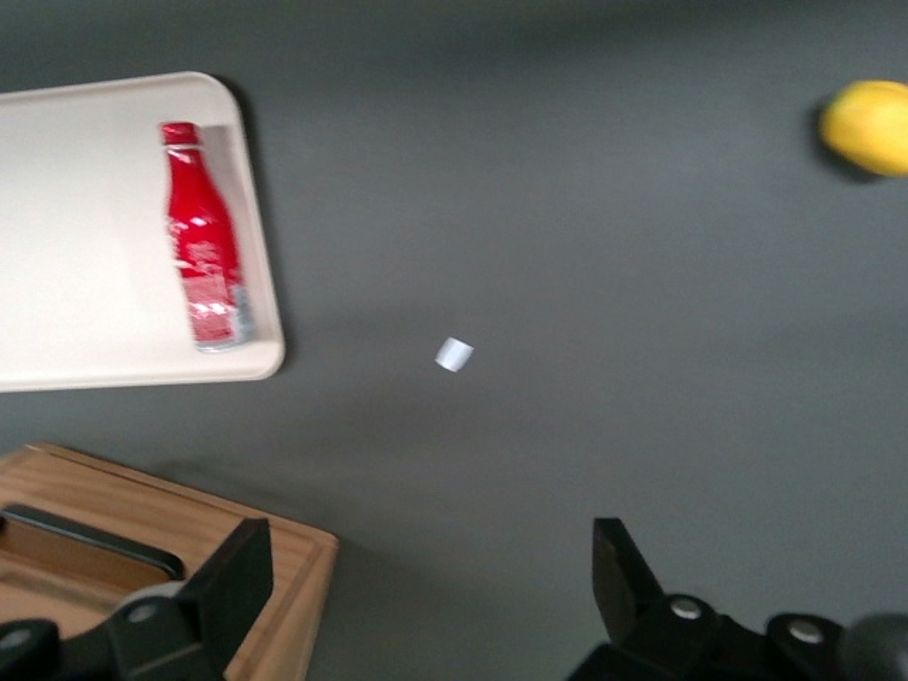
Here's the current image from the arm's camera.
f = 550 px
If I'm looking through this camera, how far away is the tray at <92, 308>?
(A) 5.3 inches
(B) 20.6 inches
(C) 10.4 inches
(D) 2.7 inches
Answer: B
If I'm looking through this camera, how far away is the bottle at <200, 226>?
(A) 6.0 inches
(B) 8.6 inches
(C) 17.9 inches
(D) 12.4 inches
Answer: C
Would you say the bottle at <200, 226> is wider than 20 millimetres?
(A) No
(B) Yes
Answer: B
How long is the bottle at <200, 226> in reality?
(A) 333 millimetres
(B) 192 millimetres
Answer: B
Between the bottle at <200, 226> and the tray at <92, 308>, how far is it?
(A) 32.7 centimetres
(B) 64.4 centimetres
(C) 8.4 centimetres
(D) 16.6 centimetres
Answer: D
